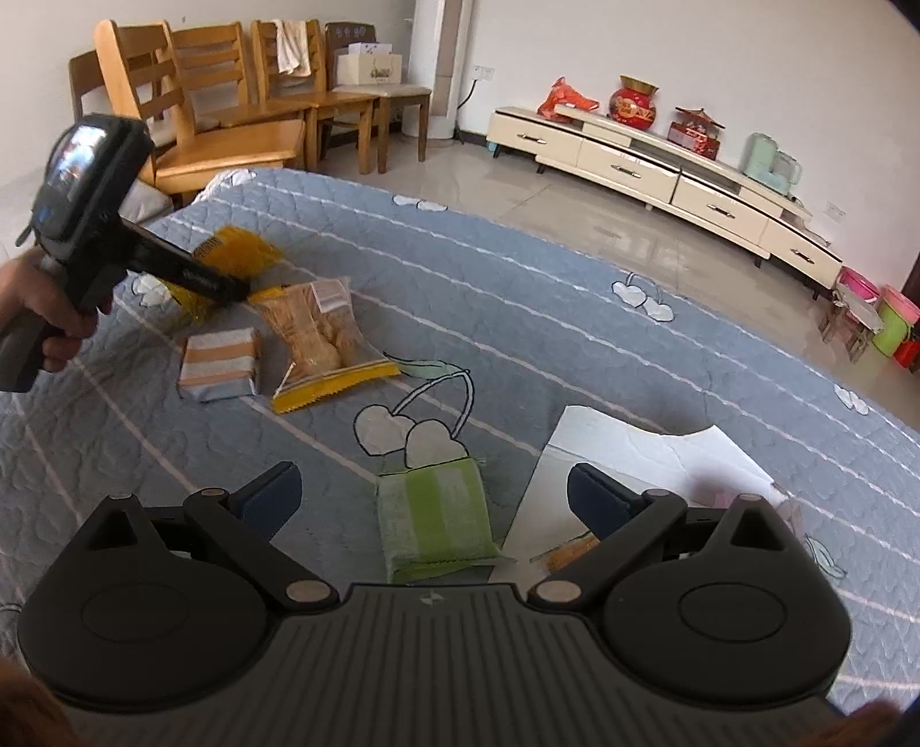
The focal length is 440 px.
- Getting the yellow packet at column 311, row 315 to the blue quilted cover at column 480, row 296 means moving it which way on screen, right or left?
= right
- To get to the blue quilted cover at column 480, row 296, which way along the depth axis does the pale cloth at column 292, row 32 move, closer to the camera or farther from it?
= closer
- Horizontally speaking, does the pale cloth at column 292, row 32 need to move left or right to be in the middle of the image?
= right
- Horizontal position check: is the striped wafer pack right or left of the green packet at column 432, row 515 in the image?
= left
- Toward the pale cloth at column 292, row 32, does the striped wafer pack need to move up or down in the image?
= up
